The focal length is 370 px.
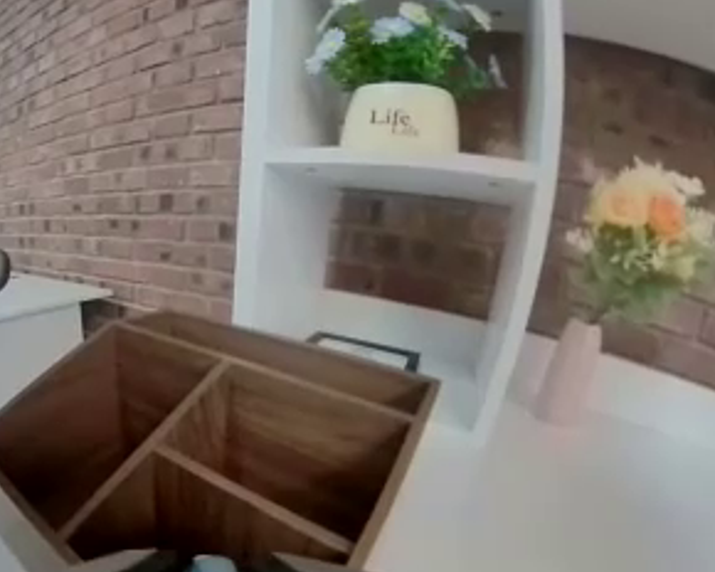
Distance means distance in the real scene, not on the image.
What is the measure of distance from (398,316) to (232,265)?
373mm

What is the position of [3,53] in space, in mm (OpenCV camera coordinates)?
(-1146, -954, 874)

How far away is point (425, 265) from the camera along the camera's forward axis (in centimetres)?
65.9

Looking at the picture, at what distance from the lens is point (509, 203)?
21.49 inches

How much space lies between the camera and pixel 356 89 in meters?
0.405

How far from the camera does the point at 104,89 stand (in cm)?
78.6

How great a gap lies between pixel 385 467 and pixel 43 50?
1430 mm

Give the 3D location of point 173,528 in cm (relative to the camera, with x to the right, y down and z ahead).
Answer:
(-7.2, 10.4, 12.3)

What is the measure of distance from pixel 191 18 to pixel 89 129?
0.405m

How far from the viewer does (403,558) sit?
201 millimetres

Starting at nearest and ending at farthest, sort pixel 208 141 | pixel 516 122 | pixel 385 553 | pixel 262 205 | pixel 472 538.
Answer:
pixel 385 553
pixel 472 538
pixel 262 205
pixel 516 122
pixel 208 141

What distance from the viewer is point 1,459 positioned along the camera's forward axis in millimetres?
117

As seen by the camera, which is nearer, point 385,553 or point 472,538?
point 385,553

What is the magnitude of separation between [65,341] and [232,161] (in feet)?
1.979

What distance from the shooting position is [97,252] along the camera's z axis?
33.97 inches

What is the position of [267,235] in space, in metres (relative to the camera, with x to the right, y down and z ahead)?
(-0.097, -0.058, 0.413)

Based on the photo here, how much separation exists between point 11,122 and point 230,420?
1473 millimetres

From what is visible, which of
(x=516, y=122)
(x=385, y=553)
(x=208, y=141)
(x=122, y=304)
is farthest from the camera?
(x=122, y=304)

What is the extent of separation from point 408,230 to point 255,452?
0.537 meters

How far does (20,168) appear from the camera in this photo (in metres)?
0.915

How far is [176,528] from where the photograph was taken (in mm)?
122

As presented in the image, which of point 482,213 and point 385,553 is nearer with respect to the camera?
point 385,553
